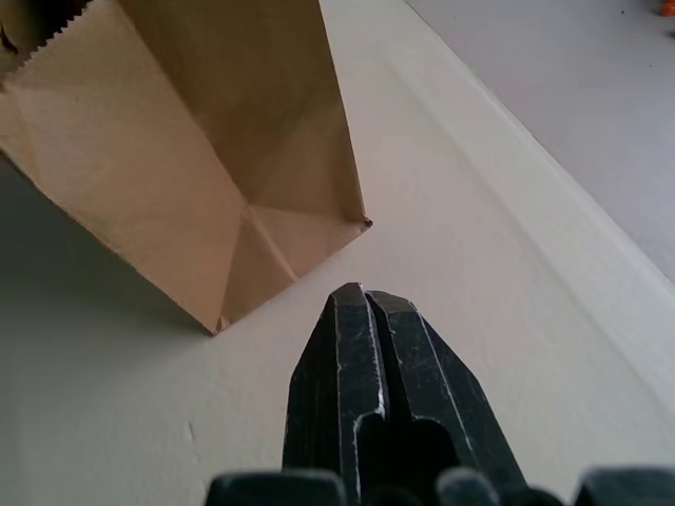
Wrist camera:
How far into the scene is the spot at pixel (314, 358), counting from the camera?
0.071 meters
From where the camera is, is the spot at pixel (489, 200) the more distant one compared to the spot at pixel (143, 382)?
yes
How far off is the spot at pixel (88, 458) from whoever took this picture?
0.163 meters
